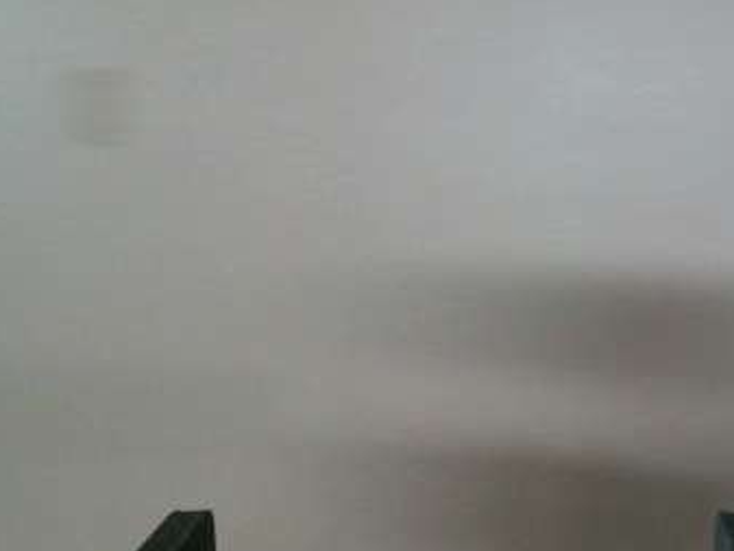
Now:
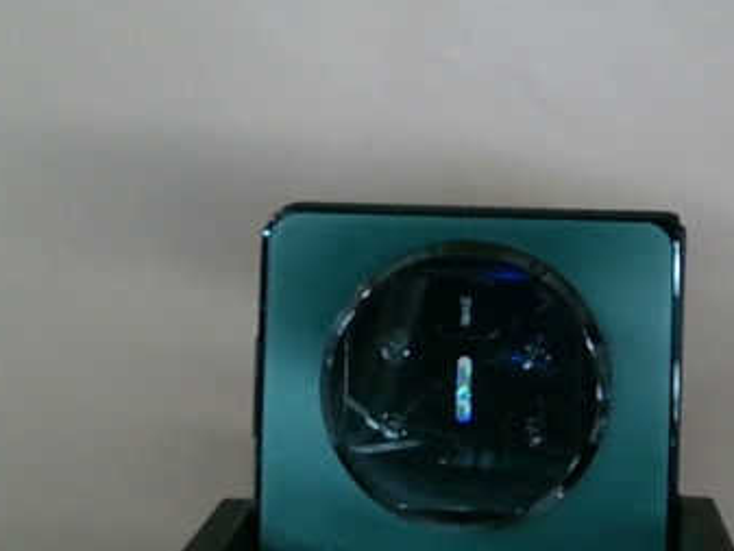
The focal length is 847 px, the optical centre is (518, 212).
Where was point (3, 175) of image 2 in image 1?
[109, 304]
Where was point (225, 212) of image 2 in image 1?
[253, 306]
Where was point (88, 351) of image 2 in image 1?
[177, 421]
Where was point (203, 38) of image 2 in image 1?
[222, 186]
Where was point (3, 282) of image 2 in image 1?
[117, 379]
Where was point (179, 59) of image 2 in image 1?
[208, 204]
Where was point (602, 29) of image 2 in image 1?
[492, 126]
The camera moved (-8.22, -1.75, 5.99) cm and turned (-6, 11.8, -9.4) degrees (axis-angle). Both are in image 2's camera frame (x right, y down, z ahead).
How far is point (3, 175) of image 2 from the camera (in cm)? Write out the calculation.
Same point in image 1: (109, 304)
Lens distortion: small
Without the rotation = (109, 304) rotated by (6, -11.8, 9.4) degrees = (-136, 129)
Shift in x = -136 - 3 = -139 px
Pixels from centre = -136 - 518 = -654 px
Depth = (focal length · move right - pixels from centre · move ahead) / shift = (847 · (-8.22) - (-654) · 5.99) / (-139) = (-6962.34 - (-3917.46)) / (-139) = -3044.88 / (-139) = 21.9 cm
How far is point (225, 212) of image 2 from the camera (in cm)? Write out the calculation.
Same point in image 1: (253, 306)
Lens distortion: small
Without the rotation = (253, 306) rotated by (6, -11.8, 9.4) degrees = (41, 158)
Shift in x = 41 - 225 = -184 px
Pixels from centre = 41 - 518 = -477 px
Depth = (focal length · move right - pixels from centre · move ahead) / shift = (847 · (-8.22) - (-477) · 5.99) / (-184) = (-6962.34 - (-2857.23)) / (-184) = -4105.11 / (-184) = 22.3 cm
